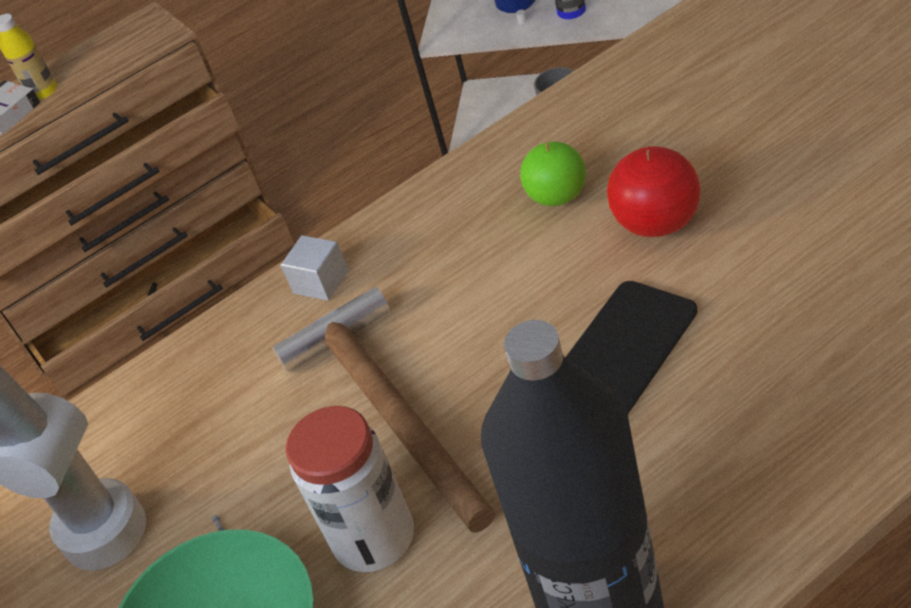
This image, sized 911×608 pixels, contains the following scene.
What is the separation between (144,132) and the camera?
222.0 cm

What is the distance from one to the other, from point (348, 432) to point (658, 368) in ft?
0.945

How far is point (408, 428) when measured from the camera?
102.2 centimetres

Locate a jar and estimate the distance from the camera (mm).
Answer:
[349, 488], 883 mm

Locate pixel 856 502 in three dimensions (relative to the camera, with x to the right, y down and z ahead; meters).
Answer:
(0.296, 0.146, 0.915)

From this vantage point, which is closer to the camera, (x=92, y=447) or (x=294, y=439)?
(x=294, y=439)

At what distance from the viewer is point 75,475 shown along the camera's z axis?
96.9 cm

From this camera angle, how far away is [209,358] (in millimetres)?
1165

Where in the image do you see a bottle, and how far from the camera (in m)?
(568, 480), 0.696 m

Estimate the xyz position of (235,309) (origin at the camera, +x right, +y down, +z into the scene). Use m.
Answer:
(-0.214, 0.005, 1.204)

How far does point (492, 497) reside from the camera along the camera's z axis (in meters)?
0.988

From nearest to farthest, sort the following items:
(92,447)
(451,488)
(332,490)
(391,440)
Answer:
(332,490) < (451,488) < (391,440) < (92,447)

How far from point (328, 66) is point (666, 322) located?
1.810m

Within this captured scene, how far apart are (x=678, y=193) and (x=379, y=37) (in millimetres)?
1781

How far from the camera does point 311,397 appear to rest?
1.103 meters

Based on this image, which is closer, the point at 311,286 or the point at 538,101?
the point at 311,286

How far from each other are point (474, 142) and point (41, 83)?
102.2 cm

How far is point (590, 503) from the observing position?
713mm

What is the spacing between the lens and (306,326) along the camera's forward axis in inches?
45.93
